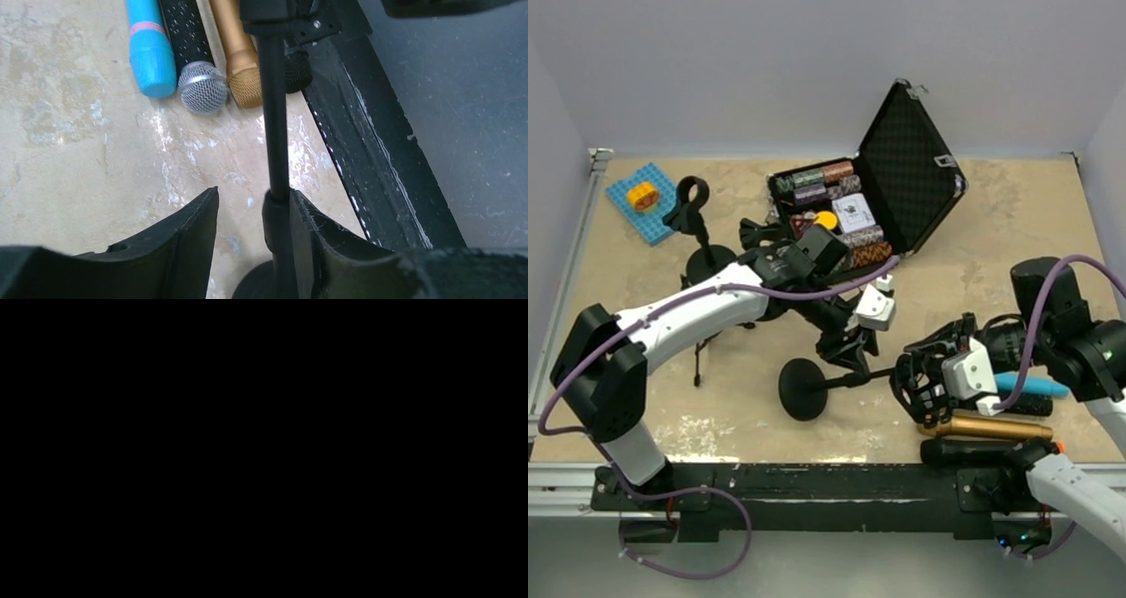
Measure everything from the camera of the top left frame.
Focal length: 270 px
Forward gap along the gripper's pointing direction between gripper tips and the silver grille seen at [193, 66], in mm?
163 mm
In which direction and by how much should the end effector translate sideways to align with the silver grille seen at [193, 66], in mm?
left 66 mm
